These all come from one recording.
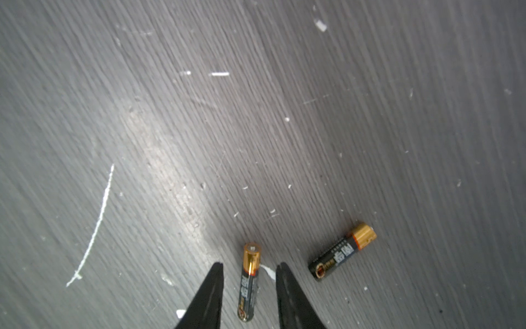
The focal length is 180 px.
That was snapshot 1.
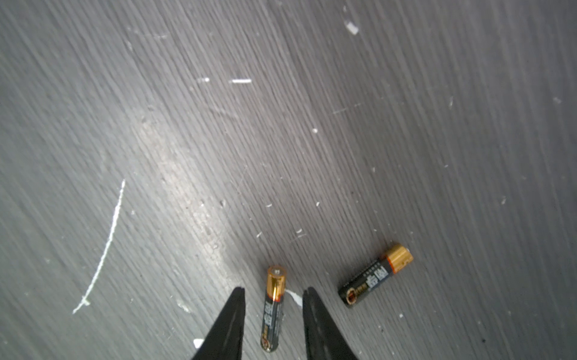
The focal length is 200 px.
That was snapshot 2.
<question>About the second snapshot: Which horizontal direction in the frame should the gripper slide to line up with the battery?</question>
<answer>right</answer>
